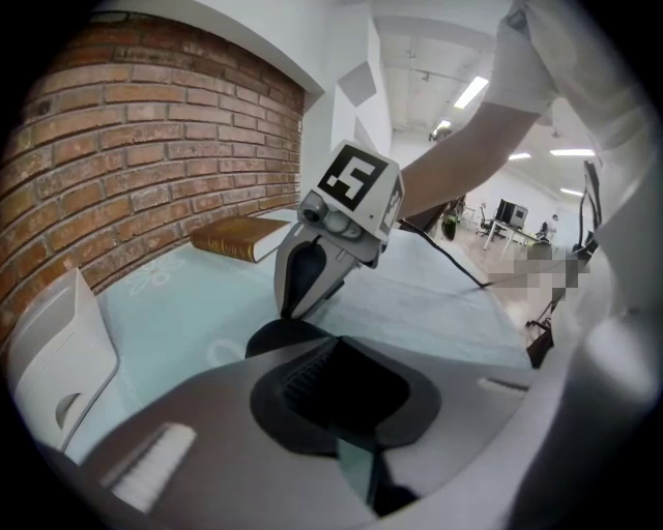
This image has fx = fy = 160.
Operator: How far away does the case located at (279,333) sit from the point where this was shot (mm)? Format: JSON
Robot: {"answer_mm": 128}
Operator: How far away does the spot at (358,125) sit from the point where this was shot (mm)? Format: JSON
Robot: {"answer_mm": 1236}
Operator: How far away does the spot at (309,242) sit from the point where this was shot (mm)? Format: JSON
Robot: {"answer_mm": 182}
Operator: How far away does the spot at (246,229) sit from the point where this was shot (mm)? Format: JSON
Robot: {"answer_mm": 342}
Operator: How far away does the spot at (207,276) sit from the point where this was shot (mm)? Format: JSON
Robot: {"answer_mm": 250}
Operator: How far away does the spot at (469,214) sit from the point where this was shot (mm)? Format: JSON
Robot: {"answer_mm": 3907}
